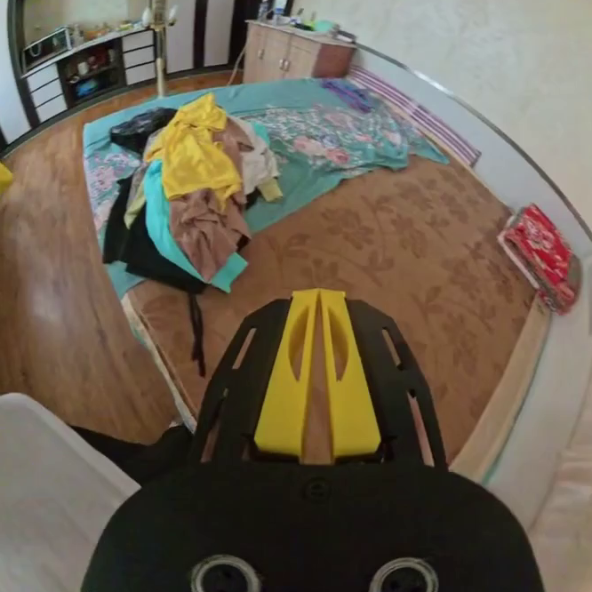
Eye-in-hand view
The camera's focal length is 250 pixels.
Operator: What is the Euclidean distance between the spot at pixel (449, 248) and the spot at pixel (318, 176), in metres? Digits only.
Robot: 0.661
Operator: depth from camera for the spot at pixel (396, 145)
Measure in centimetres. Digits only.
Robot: 128.1
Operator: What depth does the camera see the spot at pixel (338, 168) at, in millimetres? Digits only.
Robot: 1040
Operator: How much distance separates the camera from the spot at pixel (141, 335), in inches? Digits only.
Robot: 24.3
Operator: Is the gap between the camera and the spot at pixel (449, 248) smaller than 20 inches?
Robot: no
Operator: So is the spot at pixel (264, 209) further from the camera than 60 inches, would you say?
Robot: no
